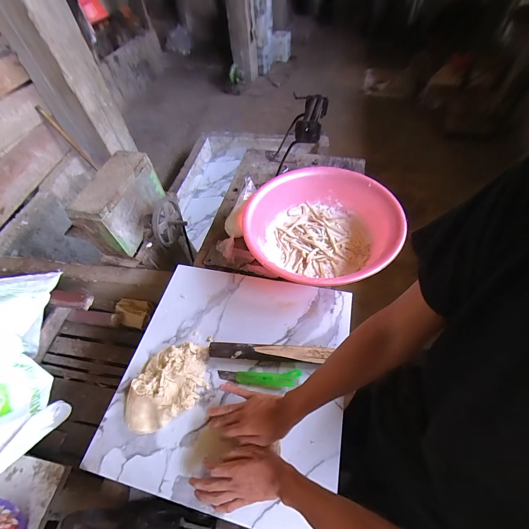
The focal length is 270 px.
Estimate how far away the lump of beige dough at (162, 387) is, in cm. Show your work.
Opposite edges: (124, 412), (208, 357)
True size across the view ≈ 22.1 cm
Size in the image = √((208 − 124)² + (412 − 357)²) = 100 px
Distance = focal length × true size ÷ size in the image = 270 × 22.1 ÷ 100 = 59.7 cm
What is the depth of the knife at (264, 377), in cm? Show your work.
Opposite edges: (219, 377), (301, 375)
True size across the view ≈ 18.2 cm
Size in the image = √((301 − 219)² + (377 − 375)²) = 82 px
Distance = focal length × true size ÷ size in the image = 270 × 18.2 ÷ 82 = 59.9 cm
